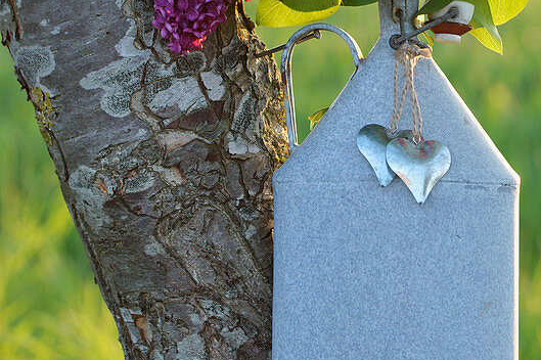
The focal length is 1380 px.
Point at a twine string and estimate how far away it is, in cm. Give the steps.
Position in the image: (409, 87)
Edge pixels: (409, 41), (414, 142)
Apparent size = sqrt((414 - 409)^2 + (142 - 41)^2) = 101 px
Actual size: about 7.4 cm
Distance from the camera = focal length * actual size / apparent size = 1380 * 7.4 / 101 = 101.1 cm
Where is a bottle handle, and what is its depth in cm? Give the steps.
Position in the image: (287, 68)
Edge pixels: (289, 146), (330, 23)
Apparent size = sqrt((330 - 289)^2 + (146 - 23)^2) = 130 px
Actual size: about 10.0 cm
Distance from the camera = focal length * actual size / apparent size = 1380 * 10.0 / 130 = 106.2 cm
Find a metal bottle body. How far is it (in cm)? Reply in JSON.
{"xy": [393, 301], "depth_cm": 98.6}
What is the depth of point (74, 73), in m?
1.01
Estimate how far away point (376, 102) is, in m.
1.01
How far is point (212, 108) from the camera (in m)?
1.05
